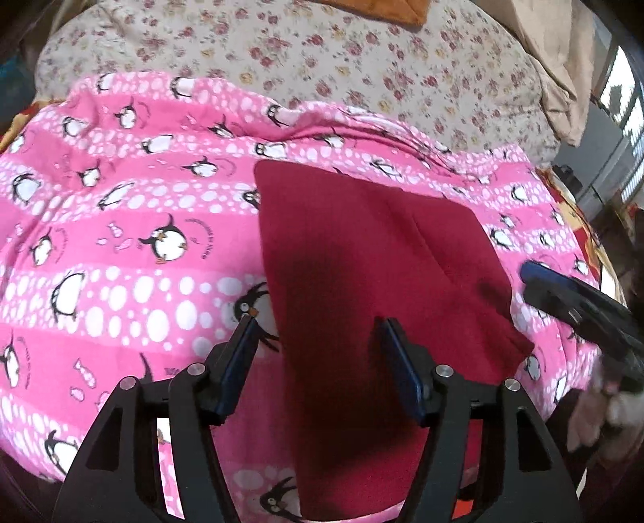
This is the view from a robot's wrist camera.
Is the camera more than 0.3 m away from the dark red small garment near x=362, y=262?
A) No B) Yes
A) No
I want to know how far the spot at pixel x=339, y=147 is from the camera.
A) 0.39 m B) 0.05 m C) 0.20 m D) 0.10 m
A) 0.39 m
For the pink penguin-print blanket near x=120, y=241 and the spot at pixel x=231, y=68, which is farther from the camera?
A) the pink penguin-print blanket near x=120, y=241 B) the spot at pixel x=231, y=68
B) the spot at pixel x=231, y=68
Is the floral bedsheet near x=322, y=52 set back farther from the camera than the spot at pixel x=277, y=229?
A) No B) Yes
B) Yes
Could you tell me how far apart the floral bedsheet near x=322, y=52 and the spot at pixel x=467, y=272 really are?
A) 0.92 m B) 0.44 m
B) 0.44 m
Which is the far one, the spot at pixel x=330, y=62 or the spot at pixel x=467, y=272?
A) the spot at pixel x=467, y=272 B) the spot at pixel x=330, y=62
B) the spot at pixel x=330, y=62
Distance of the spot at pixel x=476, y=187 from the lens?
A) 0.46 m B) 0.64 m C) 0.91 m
A) 0.46 m
